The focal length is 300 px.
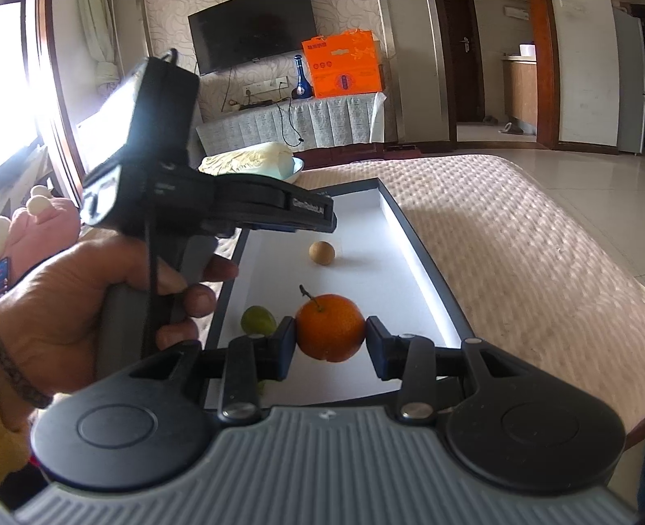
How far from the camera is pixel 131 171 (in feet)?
0.334

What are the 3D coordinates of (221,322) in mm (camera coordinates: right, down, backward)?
(-79, 48, -227)

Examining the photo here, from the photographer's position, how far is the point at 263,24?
1.554 metres

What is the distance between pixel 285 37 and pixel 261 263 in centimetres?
197.6

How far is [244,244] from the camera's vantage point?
324 millimetres

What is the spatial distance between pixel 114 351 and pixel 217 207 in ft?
0.293

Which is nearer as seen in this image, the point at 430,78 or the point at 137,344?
the point at 137,344

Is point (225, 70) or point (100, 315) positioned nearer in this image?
point (100, 315)

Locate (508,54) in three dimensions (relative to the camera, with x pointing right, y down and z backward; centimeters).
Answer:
(203.1, -225.9, -225.9)

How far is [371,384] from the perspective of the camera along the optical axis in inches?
7.59

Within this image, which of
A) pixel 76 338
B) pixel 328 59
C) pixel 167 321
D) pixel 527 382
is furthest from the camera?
pixel 328 59

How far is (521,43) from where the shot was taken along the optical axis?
83.64 inches

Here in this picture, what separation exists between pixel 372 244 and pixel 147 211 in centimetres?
25.4

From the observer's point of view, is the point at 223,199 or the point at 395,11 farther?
the point at 395,11

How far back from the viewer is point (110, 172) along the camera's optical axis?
103 millimetres

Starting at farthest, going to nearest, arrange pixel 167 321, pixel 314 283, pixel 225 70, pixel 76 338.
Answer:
pixel 225 70, pixel 314 283, pixel 167 321, pixel 76 338

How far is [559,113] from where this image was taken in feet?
5.364

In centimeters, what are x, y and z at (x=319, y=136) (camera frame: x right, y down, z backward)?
(-2.1, -74.8, -169.8)

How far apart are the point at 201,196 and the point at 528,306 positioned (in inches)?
9.98

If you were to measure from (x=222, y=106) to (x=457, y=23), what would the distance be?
2576 millimetres

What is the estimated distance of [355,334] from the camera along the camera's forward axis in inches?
5.03

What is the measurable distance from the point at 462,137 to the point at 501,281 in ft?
8.241

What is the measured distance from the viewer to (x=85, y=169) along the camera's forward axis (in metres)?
1.765
